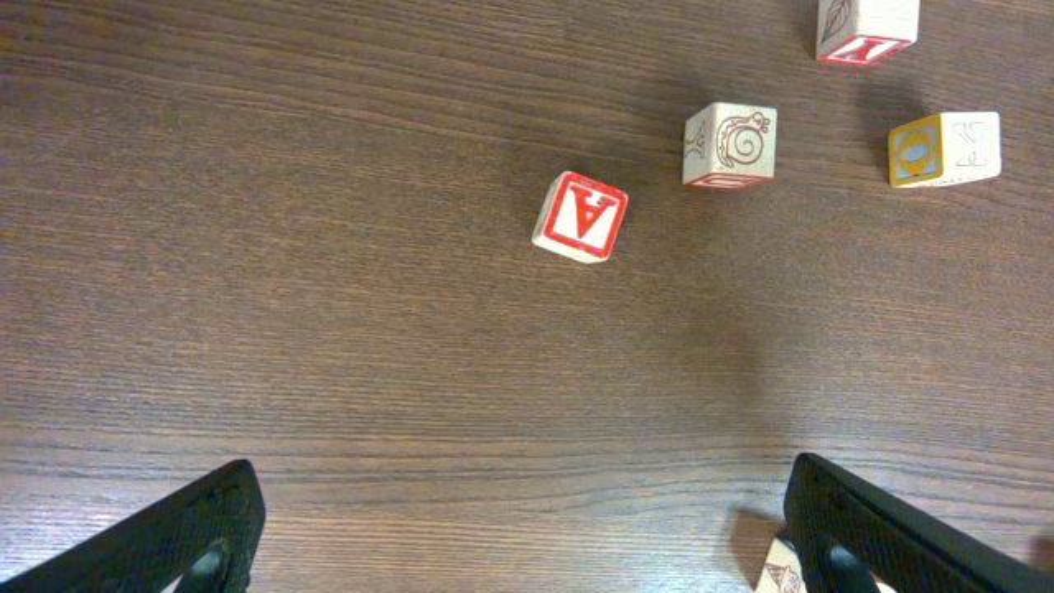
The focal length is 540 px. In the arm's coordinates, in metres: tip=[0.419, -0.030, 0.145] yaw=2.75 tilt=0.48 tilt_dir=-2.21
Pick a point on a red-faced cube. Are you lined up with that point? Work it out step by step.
Red-faced cube: at (583, 211)
Where the gripper would land: (481, 373)
Error right in the image: about 0.041 m
Error up in the image: about 0.071 m
Image right, in the arm's axes = (cos(yaw), sin(yaw)) = (cos(2.75), sin(2.75)) = (-0.924, 0.382)
Image up, in the arm's axes = (-sin(yaw), cos(yaw)) = (-0.382, -0.924)
Move = error right * image right + error up * image up = 0.041 * (-0.924, 0.382) + 0.071 * (-0.382, -0.924) = (-0.065, -0.050) m
Target = tip + move = (0.419, -0.030) + (-0.065, -0.050) = (0.354, -0.080) m
Distance to move = sqrt((-0.065)^2 + (-0.050)^2) = 0.082 m
Lined up (within 0.02 m)? 0.082 >= 0.02, so no
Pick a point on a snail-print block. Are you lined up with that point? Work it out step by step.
Snail-print block: at (730, 132)
Where the gripper would land: (481, 373)
Error right in the image: about 0.106 m
Error up in the image: about 0.108 m
Image right, in the arm's axes = (cos(yaw), sin(yaw)) = (cos(2.75), sin(2.75)) = (-0.924, 0.382)
Image up, in the arm's axes = (-sin(yaw), cos(yaw)) = (-0.382, -0.924)
Move = error right * image right + error up * image up = 0.106 * (-0.924, 0.382) + 0.108 * (-0.382, -0.924) = (-0.139, -0.059) m
Target = tip + move = (0.419, -0.030) + (-0.139, -0.059) = (0.280, -0.089) m
Distance to move = sqrt((-0.139)^2 + (-0.059)^2) = 0.151 m
Lined up (within 0.02 m)? 0.151 >= 0.02, so no
